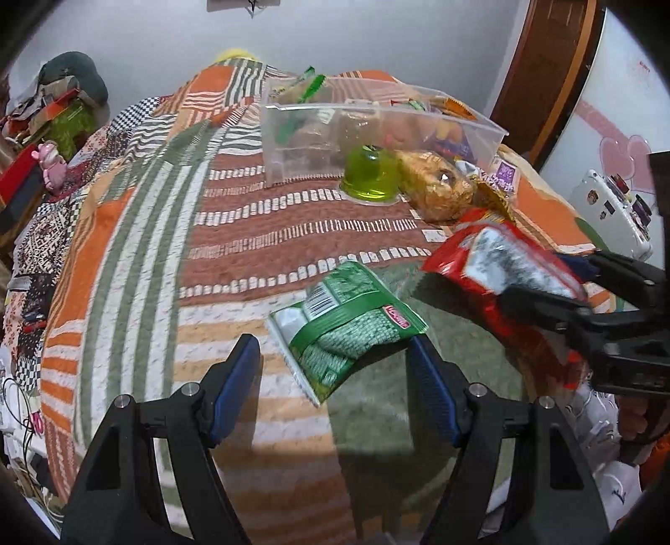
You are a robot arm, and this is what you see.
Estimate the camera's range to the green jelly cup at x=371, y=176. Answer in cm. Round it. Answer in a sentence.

In this image, the depth of the green jelly cup at x=371, y=176 is roughly 19 centimetres.

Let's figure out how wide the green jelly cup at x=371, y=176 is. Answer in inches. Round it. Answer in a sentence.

For the green jelly cup at x=371, y=176, the width is 2 inches.

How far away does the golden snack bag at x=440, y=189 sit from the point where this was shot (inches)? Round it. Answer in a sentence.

From the lens, the golden snack bag at x=440, y=189 is about 7 inches away.

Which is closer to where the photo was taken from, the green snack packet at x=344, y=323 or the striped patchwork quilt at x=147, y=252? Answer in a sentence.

Of the two, the green snack packet at x=344, y=323 and the striped patchwork quilt at x=147, y=252, the one nearest the camera is the green snack packet.

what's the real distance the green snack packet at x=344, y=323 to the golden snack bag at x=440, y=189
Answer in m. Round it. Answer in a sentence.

The actual distance between the green snack packet at x=344, y=323 and the golden snack bag at x=440, y=189 is close to 0.13 metres.

